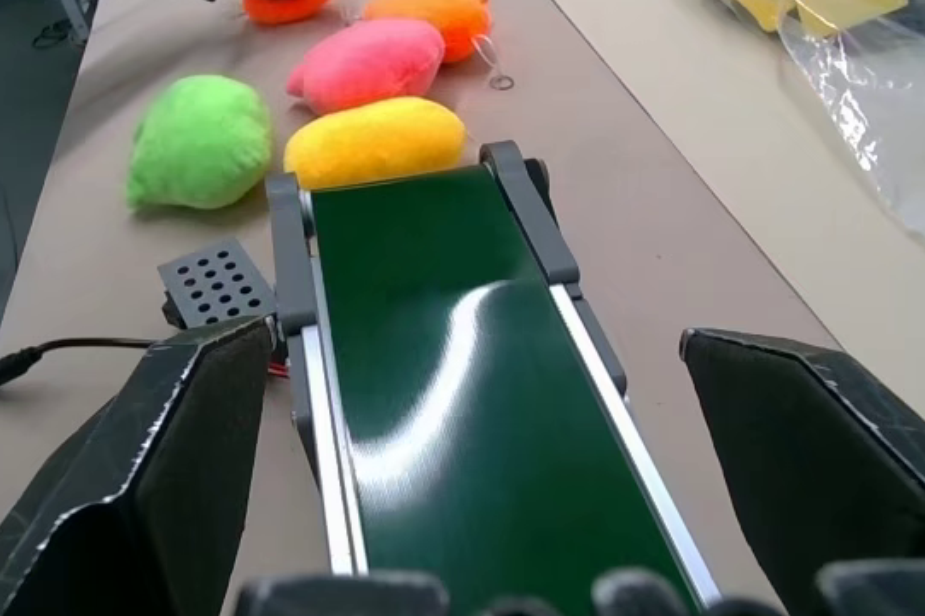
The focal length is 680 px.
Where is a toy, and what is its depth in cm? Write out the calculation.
Pixel: (203, 140)
Opposite edges: (134, 140), (269, 143)
Apparent size = √((269 − 134)² + (143 − 140)²) = 135 px
Actual size ≈ 7.5 cm
Distance from the camera = focal length × actual size / apparent size = 680 × 7.5 / 135 = 37.8 cm
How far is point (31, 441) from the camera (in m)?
0.279
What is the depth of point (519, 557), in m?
0.176
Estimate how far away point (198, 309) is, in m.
0.289
